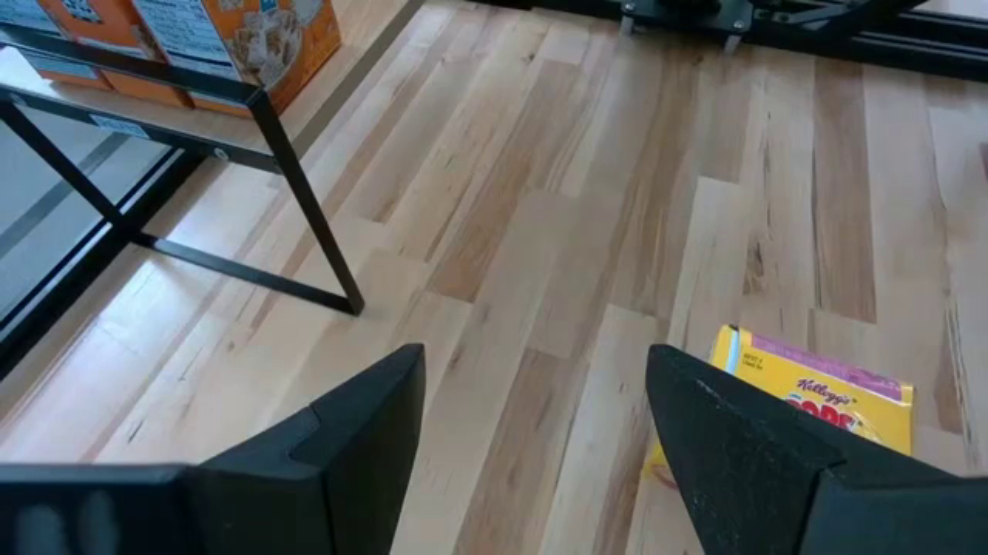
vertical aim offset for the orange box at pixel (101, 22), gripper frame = 9 centimetres up
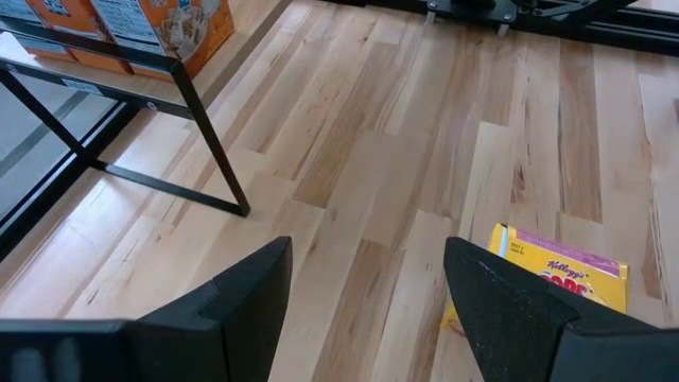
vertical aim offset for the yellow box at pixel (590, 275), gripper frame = 5 centimetres down
